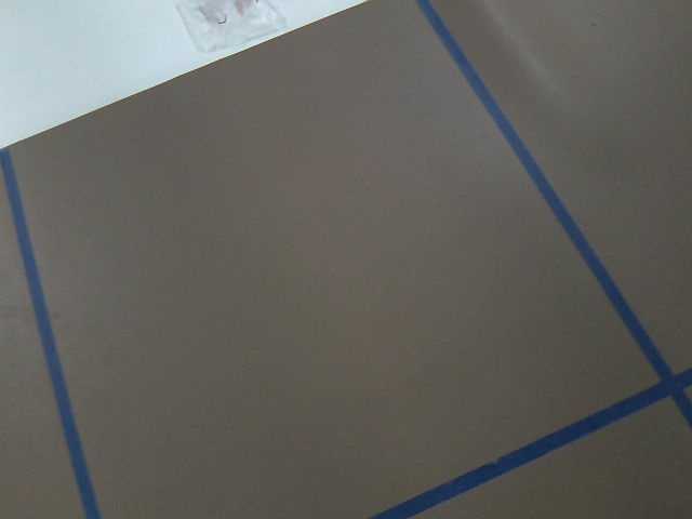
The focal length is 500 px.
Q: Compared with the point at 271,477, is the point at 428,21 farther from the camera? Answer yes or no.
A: yes
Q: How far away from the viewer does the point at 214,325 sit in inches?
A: 15.1 inches
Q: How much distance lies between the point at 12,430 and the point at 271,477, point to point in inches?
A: 7.9 inches
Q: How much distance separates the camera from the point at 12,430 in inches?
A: 14.6 inches
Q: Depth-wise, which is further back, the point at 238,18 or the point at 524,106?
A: the point at 238,18
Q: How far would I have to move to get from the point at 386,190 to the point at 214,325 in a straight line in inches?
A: 6.8 inches
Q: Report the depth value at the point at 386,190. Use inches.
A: 16.0 inches
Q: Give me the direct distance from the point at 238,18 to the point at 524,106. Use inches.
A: 14.4 inches
